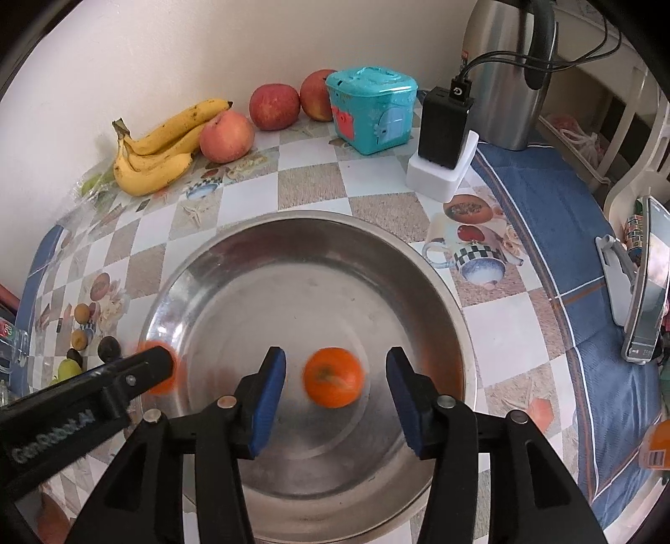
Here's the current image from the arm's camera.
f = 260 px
toward the orange at (333, 376), the camera-relative depth direction for the round metal plate at (301, 282): closer
In image terms, the vertical direction the round metal plate at (301, 282) must move to reach the orange at (333, 376) is down.
